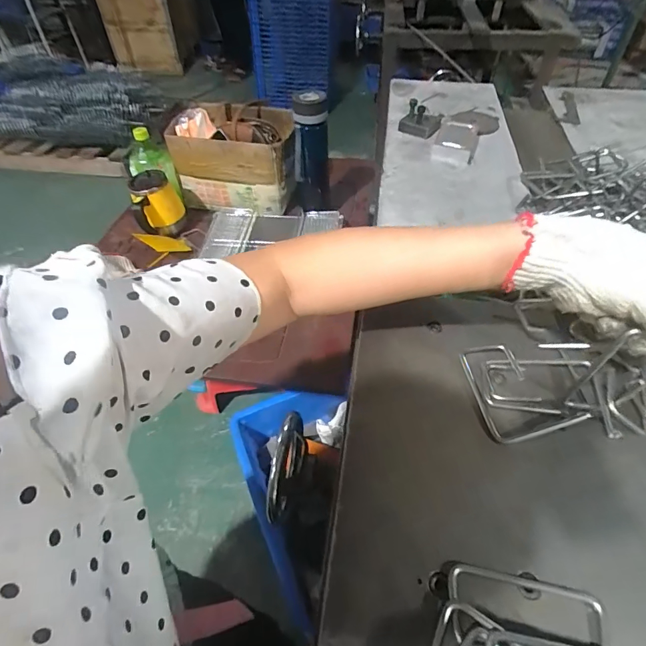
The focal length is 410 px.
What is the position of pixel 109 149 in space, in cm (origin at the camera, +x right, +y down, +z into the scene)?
(-127.2, -103.7, 242.9)

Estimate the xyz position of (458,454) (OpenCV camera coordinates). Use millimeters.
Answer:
(122, 118, 366)

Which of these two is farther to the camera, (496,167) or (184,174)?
(184,174)

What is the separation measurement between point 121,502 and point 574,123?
100.6 centimetres

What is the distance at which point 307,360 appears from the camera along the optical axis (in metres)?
0.738

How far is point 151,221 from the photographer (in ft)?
3.171

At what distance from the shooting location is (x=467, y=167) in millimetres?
711

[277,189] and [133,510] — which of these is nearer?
[133,510]

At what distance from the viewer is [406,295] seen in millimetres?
356

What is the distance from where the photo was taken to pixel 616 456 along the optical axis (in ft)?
1.181

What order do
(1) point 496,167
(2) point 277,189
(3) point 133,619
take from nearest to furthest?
(3) point 133,619
(1) point 496,167
(2) point 277,189

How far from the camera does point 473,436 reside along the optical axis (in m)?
0.378

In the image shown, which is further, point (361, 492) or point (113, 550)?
point (361, 492)

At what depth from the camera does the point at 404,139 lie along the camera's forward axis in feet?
2.567

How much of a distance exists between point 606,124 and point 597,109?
0.052m

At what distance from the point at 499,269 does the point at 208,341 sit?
230 millimetres

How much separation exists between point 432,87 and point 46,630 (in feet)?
3.517

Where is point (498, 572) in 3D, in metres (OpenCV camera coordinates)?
(0.130, 0.185, 0.302)

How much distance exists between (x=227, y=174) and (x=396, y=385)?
0.779 meters

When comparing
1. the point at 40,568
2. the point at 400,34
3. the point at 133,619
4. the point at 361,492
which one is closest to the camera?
the point at 40,568

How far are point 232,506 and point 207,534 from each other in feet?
0.305

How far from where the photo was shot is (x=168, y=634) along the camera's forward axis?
295 millimetres

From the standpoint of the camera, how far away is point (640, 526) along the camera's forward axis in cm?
32.3
